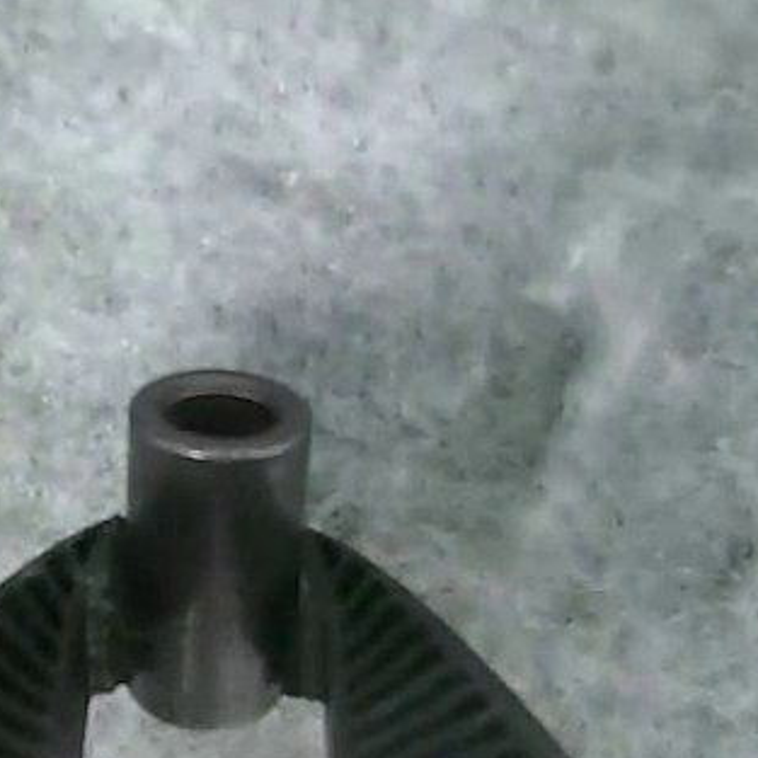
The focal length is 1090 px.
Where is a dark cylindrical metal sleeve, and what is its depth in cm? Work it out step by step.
Pixel: (219, 471)
Edge pixels: (215, 371), (218, 727)
Apparent span = sqrt((218 - 215)^2 + (727 - 371)^2) = 356 px
Real span ≈ 3.9 cm
Distance from the camera = focal length * real span / apparent span = 1090 * 3.9 / 356 = 11.9 cm
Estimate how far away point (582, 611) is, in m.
0.14
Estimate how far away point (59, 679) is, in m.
0.10
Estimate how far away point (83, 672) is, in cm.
11.1
